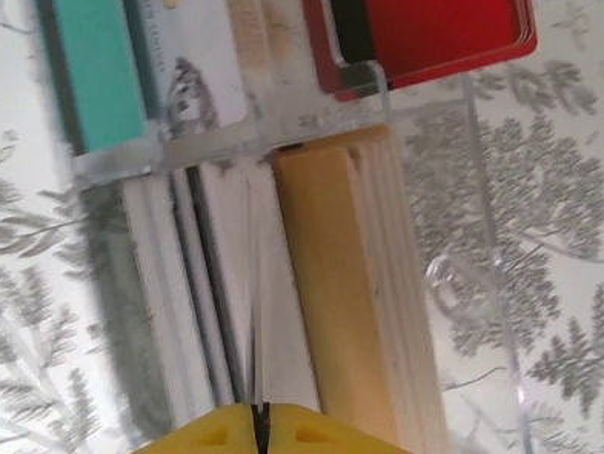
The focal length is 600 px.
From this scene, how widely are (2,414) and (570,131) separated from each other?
26.1 centimetres

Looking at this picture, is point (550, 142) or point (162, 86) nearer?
point (162, 86)

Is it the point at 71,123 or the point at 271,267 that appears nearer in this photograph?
the point at 271,267

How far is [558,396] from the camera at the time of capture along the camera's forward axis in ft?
0.925

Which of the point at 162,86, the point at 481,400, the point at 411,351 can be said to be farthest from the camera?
the point at 481,400

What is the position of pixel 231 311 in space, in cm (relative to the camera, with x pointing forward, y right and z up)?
(15.0, -1.8, -2.1)

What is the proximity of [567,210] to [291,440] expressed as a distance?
0.235 metres

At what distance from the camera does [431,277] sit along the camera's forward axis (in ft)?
0.845

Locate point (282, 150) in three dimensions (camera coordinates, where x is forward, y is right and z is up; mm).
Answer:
(154, -5, 20)

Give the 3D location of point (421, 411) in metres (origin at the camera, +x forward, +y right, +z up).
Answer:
(0.145, 0.028, -0.043)

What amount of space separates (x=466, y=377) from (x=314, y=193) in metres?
0.156

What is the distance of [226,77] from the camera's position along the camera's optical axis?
0.512 feet

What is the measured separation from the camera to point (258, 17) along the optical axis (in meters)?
0.156

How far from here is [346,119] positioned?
15.3 centimetres

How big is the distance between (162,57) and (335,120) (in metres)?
0.054

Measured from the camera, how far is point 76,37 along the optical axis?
0.184 m

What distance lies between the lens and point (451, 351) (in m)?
0.263

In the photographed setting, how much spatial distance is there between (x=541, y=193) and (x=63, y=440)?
0.221 meters

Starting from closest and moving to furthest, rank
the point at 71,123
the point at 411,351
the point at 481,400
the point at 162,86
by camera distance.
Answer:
1. the point at 411,351
2. the point at 162,86
3. the point at 71,123
4. the point at 481,400

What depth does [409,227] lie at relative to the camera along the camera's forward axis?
142 millimetres

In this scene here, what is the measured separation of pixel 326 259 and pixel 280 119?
0.126 ft

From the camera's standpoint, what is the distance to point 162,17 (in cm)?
16.5
